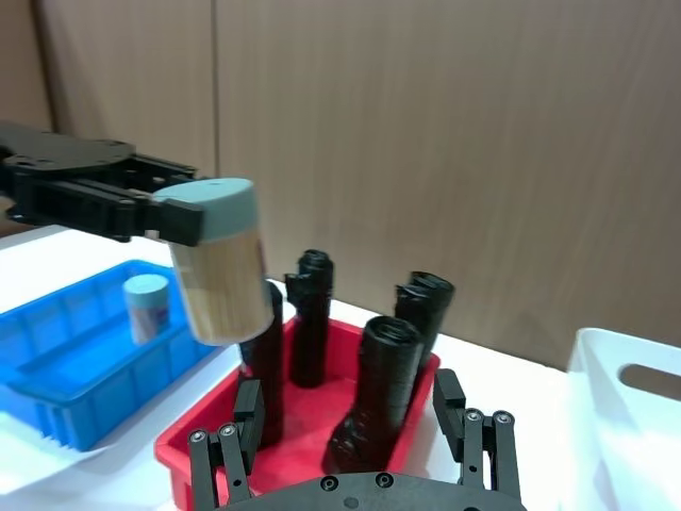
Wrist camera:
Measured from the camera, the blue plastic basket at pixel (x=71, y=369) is 47.7 centimetres away.
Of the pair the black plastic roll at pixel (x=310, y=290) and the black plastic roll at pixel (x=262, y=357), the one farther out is the black plastic roll at pixel (x=310, y=290).
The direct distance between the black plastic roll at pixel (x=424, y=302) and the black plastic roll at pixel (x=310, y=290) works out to 11.8 centimetres.
